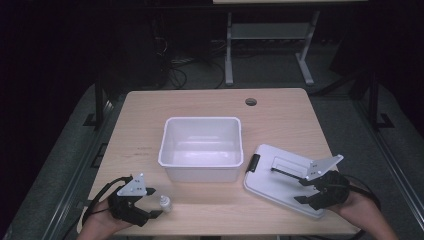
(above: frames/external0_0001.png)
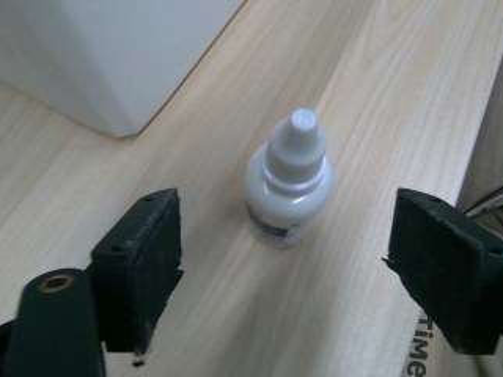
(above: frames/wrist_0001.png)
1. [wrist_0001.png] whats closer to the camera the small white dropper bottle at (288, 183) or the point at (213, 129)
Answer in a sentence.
Out of the small white dropper bottle at (288, 183) and the point at (213, 129), closest to the camera is the small white dropper bottle at (288, 183).
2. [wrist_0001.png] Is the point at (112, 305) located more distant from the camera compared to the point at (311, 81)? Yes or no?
no
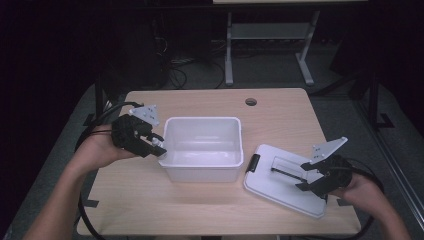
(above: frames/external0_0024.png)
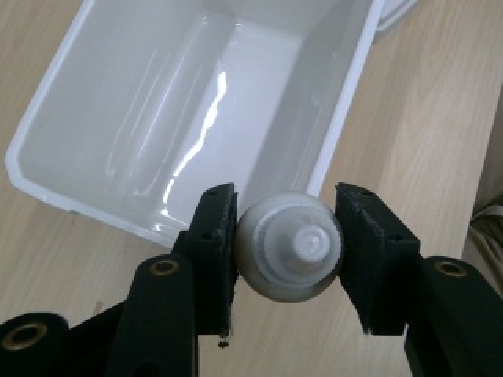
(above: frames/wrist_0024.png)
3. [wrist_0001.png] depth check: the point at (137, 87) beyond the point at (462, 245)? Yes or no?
yes
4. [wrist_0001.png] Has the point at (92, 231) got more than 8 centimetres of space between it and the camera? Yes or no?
yes
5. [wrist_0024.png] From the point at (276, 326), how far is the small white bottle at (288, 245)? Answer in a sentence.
The distance separating the point at (276, 326) and the small white bottle at (288, 245) is roughly 24 centimetres.
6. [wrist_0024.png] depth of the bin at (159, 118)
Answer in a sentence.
Seen from the camera, the bin at (159, 118) lies at a depth of 34 centimetres.
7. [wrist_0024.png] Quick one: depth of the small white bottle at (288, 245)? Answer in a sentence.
The estimated depth of the small white bottle at (288, 245) from the camera is 8 centimetres.
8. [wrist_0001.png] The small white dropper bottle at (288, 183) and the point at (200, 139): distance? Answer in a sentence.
In the real scene, the small white dropper bottle at (288, 183) and the point at (200, 139) are separated by 9 centimetres, point to point.
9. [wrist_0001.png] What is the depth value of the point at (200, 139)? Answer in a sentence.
Seen from the camera, the point at (200, 139) lies at a depth of 18 centimetres.
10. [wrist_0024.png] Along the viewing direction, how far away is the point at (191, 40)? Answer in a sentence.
Measured from the camera, the point at (191, 40) is 35 centimetres away.
